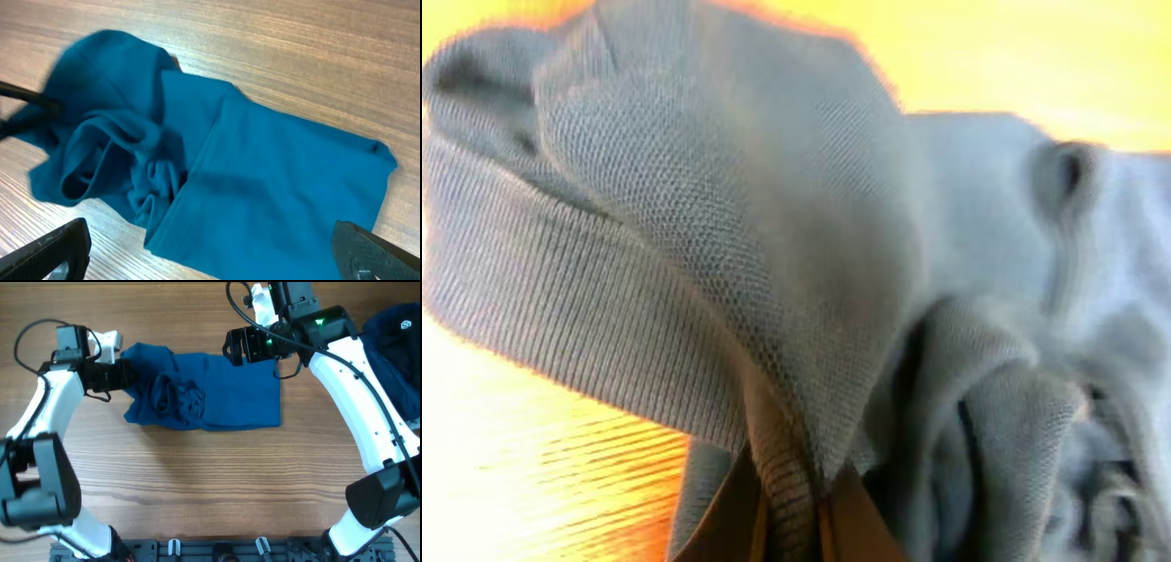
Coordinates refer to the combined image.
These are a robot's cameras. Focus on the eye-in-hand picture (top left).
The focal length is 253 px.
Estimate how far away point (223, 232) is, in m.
0.274
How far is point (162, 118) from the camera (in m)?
0.328
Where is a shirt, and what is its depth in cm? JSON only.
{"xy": [265, 179], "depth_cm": 28.4}
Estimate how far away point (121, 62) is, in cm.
32.4
